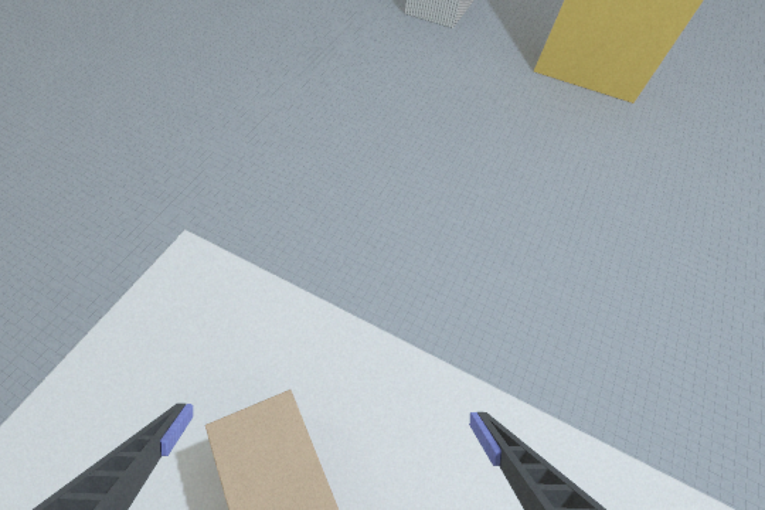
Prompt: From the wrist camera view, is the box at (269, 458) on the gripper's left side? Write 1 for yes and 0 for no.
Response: 1

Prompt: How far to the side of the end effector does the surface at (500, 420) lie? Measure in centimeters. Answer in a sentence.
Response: Lining my fingers up with the surface at (500, 420) takes a sideways move of 13.8 cm to the right.

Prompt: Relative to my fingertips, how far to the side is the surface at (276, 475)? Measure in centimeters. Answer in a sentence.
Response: The arm's lateral step to align the jaws with the surface at (276, 475) is 3.6 cm to the left.

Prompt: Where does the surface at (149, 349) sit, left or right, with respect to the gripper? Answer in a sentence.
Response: Relative to the gripper, the surface at (149, 349) is on the left.

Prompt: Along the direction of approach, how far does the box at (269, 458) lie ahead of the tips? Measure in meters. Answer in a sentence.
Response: The gripper's remaining advance to be level with the box at (269, 458) is 0.137 m.

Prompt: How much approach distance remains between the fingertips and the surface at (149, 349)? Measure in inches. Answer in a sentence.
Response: In the pointing direction, the distance still to close between the jaws and the surface at (149, 349) is 9.6 in.

